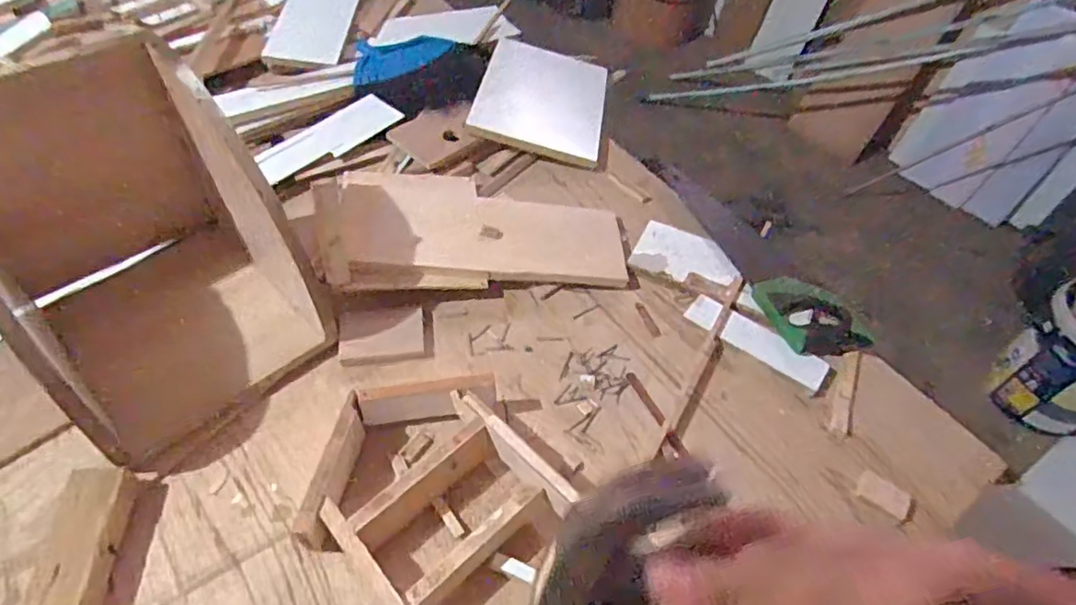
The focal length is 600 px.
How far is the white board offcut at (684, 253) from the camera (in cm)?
94.7
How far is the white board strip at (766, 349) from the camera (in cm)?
84.9
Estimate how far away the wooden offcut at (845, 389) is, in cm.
80.7
